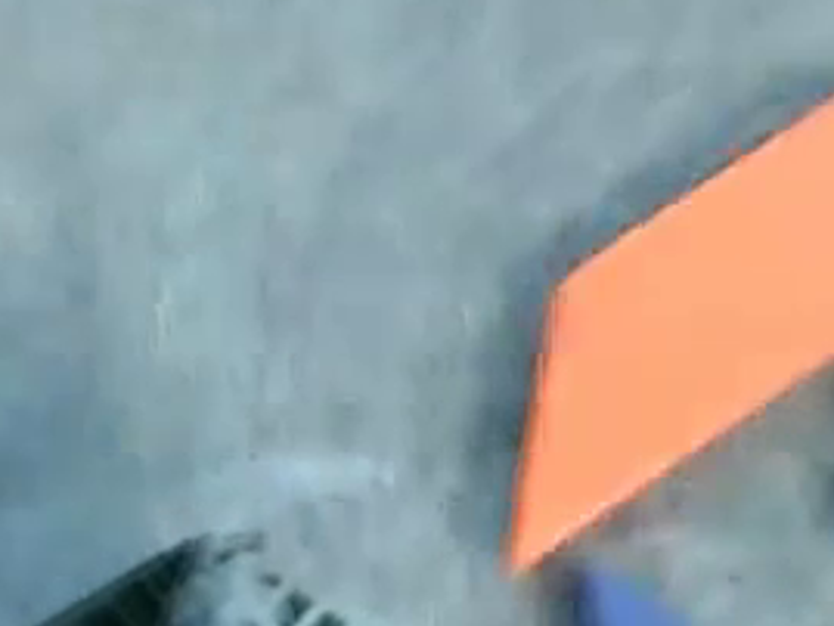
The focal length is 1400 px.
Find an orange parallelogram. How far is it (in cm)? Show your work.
Location: (761, 274)
Edges: (653, 219), (774, 395)
Apparent size = √((774 − 653)² + (395 − 219)²) = 214 px
Actual size ≈ 2.4 cm
Depth = focal length × actual size ÷ apparent size = 1400 × 2.4 ÷ 214 = 15.7 cm
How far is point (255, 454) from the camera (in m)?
0.17
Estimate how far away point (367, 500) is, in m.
0.17
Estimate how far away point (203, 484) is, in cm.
17.4
